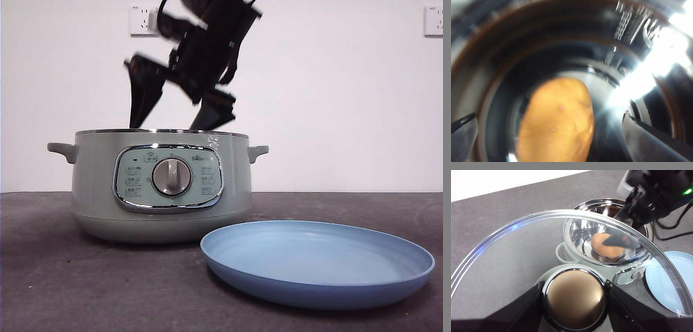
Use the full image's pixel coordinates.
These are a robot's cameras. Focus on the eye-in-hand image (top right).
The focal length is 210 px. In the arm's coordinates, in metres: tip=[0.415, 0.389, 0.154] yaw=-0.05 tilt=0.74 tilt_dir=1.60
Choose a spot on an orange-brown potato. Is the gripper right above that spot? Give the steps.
Orange-brown potato: pixel (556, 126)
Spot straight below the gripper: (551, 123)
Offset right in the picture: about 0.003 m
Offset up in the picture: about -0.002 m
Picture right, in the arm's axes = (cos(yaw), sin(yaw)) = (cos(-0.05), sin(-0.05)) = (0.999, -0.050)
Picture up, in the arm's axes = (-sin(yaw), cos(yaw)) = (0.050, 0.999)
Move = offset right * picture right + offset up * picture up = 0.003 * (0.999, -0.050) + (-0.002) * (0.050, 0.999) = (0.003, -0.002) m
Goal = tip + move = (0.415, 0.389) + (0.003, -0.002) = (0.418, 0.387) m
Distance to move = sqrt(0.003^2 + (-0.002)^2) = 0.004 m
Lined up (within 0.02 m)? 0.004 < 0.02, so yes
